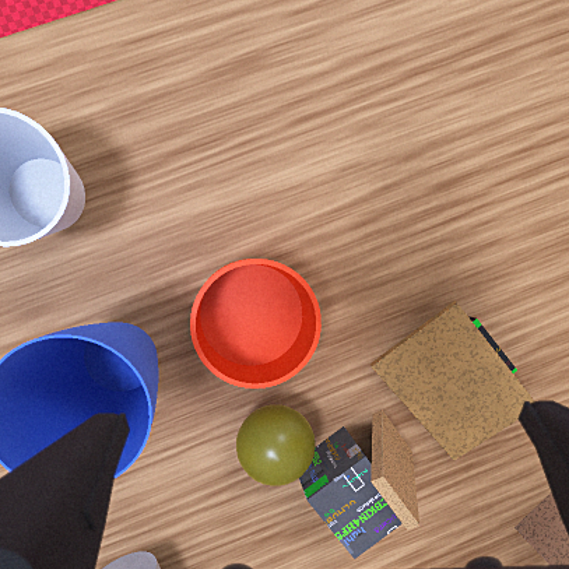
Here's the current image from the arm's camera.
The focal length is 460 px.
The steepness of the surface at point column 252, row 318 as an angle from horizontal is 0°.
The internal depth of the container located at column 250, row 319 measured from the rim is 5.2 centimeters.
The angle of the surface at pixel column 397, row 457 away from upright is 23°.
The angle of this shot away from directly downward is 9°.
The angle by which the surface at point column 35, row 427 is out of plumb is 5°.
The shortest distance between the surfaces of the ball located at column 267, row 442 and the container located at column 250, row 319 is 2.5 centimeters.
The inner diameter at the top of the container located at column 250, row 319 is 9.1 centimeters.
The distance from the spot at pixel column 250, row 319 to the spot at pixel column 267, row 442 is 10.6 centimeters.
